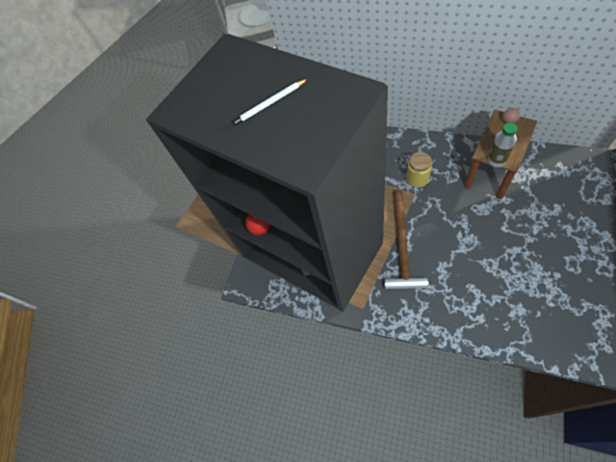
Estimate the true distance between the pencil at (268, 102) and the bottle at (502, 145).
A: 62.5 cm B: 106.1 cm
A

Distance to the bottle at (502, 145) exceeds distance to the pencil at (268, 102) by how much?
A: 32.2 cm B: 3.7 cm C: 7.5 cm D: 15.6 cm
A

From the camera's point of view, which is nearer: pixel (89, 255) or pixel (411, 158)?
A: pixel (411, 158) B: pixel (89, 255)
A

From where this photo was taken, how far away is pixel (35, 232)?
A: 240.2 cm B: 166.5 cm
A

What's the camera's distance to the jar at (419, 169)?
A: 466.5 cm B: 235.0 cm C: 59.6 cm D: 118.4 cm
D

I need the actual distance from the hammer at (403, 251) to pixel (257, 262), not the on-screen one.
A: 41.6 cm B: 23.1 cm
A

